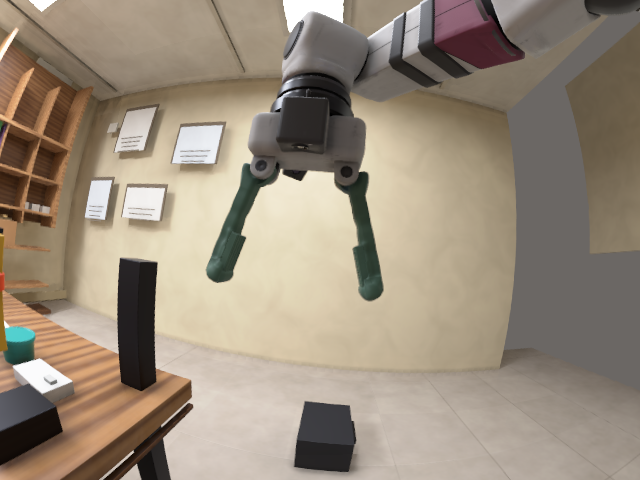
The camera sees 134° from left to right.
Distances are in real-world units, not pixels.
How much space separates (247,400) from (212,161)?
2.266 metres

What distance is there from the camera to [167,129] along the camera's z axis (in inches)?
112.05

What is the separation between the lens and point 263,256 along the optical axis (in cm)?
266.3

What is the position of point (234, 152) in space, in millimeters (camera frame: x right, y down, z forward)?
(-928, -950, 2769)

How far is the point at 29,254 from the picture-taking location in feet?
6.975

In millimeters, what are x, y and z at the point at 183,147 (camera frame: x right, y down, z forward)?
(-1514, -1026, 2660)

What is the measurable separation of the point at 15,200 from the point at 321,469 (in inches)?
150.85

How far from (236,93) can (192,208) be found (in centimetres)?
146.0

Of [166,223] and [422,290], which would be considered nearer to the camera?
[422,290]

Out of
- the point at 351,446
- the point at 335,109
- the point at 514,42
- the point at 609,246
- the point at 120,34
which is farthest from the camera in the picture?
the point at 609,246

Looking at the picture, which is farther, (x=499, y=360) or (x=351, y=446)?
(x=499, y=360)

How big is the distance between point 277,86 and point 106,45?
7.191 feet

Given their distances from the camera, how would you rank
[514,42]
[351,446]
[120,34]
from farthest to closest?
1. [120,34]
2. [351,446]
3. [514,42]

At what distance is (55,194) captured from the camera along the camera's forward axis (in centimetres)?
212.4

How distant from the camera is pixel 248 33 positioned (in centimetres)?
206.7

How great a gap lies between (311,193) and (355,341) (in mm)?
1531

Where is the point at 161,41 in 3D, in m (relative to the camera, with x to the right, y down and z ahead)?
(-1.687, -2.113, 2.024)

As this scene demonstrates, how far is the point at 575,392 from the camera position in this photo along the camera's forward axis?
149.3 cm

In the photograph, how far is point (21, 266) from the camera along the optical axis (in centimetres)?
198.4

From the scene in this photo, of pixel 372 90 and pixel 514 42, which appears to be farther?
pixel 372 90

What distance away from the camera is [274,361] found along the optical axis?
8.425ft

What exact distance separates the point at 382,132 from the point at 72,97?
13.321ft

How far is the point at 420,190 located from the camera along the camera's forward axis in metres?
2.648
